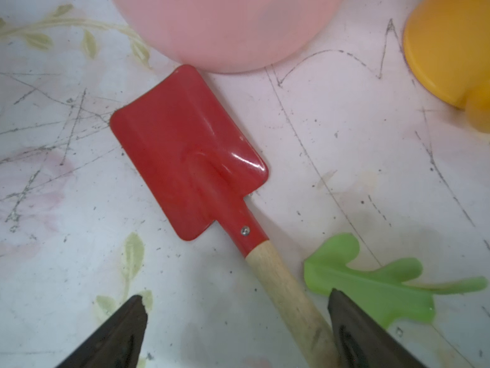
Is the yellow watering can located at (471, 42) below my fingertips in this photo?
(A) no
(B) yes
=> A
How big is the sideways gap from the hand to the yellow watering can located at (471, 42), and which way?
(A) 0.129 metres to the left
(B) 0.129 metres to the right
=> B
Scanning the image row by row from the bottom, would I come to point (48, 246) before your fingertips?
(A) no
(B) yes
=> A
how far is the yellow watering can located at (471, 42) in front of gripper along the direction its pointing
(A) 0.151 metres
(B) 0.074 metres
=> B
